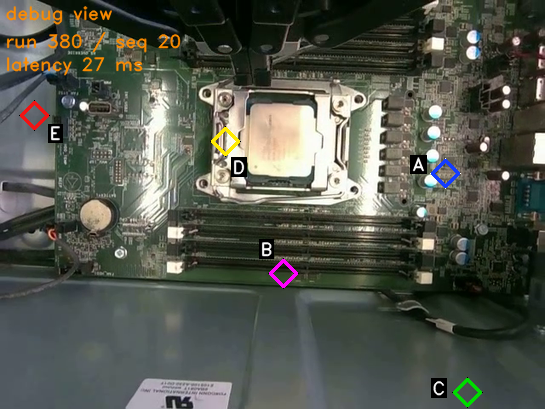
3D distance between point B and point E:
19.7 centimeters
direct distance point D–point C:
16.7 centimeters
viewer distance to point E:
22.5 centimeters
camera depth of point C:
11.9 centimeters
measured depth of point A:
20.9 centimeters
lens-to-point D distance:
20.4 centimeters
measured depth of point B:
21.3 centimeters
